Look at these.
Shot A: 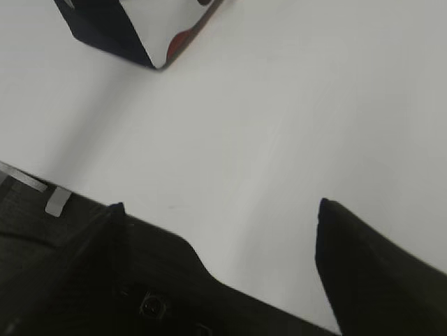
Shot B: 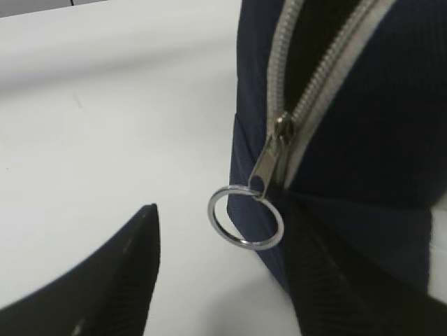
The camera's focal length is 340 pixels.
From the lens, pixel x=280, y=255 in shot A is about 322 mm away.
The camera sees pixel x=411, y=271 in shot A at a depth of 77 mm.
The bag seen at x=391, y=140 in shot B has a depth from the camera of 102 mm.
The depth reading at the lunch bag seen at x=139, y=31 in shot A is 379 mm.
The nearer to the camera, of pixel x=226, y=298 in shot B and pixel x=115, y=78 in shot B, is pixel x=226, y=298 in shot B.
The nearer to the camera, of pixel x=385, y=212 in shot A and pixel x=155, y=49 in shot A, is pixel x=385, y=212 in shot A.
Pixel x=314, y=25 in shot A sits 436 mm from the camera.
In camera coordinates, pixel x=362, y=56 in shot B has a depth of 91 mm.
